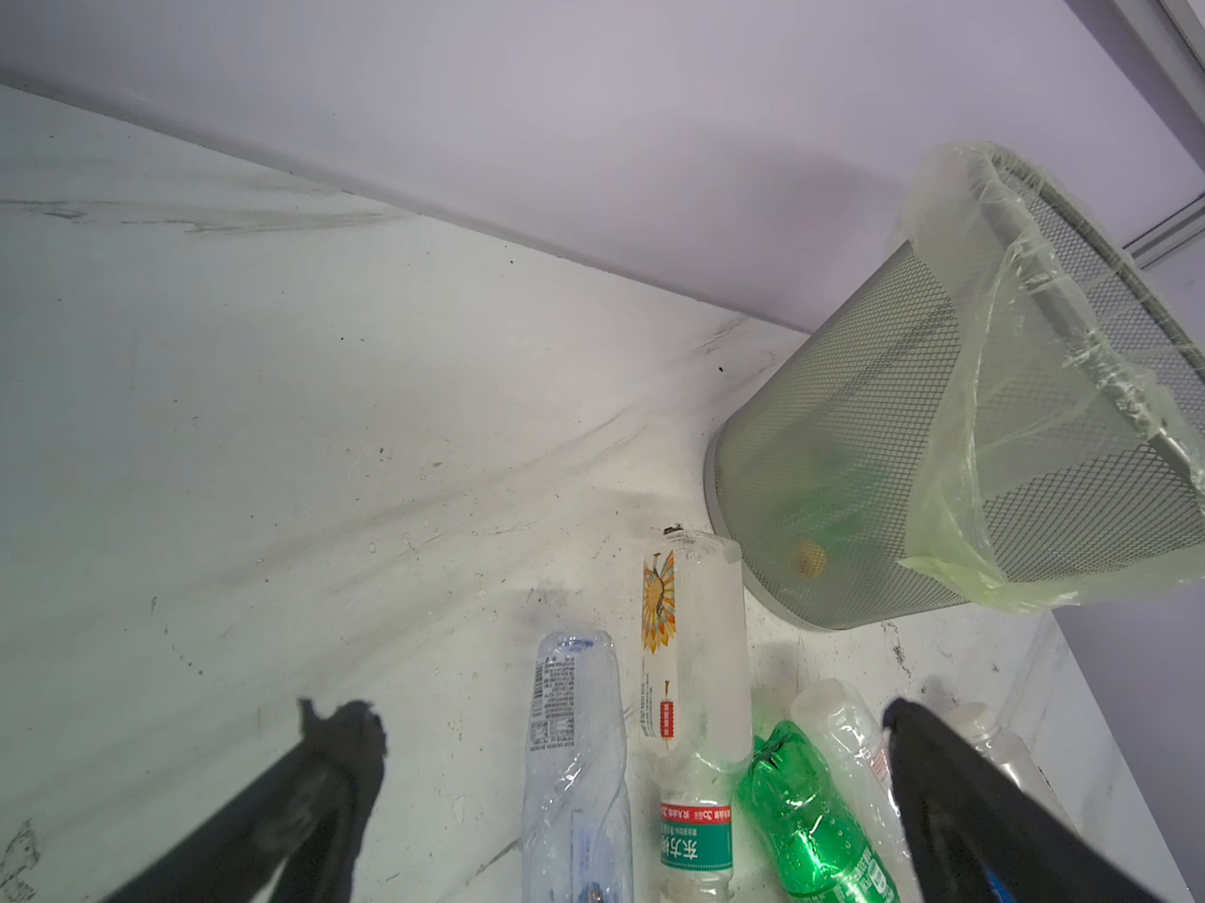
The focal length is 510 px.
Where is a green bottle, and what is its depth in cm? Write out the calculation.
Pixel: (830, 870)
Edge pixels: (769, 851), (847, 807)
Size in the image = √((847 − 769)² + (851 − 807)²) = 90 px
Real size ≈ 5.5 cm
Distance = focal length × real size ÷ size in the image = 510 × 5.5 ÷ 90 = 31.2 cm
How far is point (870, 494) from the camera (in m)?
0.327
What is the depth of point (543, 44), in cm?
37.8
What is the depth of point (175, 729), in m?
0.232
